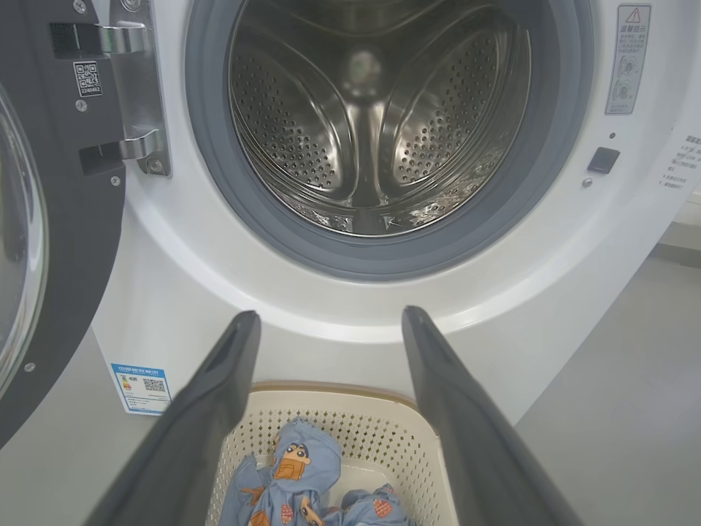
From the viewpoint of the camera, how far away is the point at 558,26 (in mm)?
258

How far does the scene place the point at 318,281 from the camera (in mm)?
391

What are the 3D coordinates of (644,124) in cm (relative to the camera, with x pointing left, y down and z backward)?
(-24.8, -11.7, -30.2)

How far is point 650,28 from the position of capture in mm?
261

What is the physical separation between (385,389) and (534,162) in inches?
12.68

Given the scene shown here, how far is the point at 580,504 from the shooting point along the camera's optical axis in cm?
51.5

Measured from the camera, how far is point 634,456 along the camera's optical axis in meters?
0.608

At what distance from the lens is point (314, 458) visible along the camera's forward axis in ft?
1.399

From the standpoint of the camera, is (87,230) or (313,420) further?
(313,420)

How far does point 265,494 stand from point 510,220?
400 millimetres

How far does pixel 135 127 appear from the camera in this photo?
0.264 metres

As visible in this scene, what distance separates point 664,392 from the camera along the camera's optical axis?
2.432ft

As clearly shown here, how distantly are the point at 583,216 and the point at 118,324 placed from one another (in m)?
0.498

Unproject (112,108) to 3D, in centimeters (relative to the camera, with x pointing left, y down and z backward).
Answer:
(16.3, -10.6, -23.7)

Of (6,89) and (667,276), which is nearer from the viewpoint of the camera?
(6,89)

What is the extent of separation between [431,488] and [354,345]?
187mm

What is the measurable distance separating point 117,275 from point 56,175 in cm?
16.9

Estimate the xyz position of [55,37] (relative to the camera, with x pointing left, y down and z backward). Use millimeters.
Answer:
(176, -135, -199)

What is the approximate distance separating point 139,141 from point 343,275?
22.1 cm

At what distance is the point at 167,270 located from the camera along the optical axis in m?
0.353

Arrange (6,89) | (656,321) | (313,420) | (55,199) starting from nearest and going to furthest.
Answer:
(6,89), (55,199), (313,420), (656,321)

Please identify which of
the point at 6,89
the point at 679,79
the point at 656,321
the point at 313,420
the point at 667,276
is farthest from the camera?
the point at 667,276

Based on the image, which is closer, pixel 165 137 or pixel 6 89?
pixel 6 89
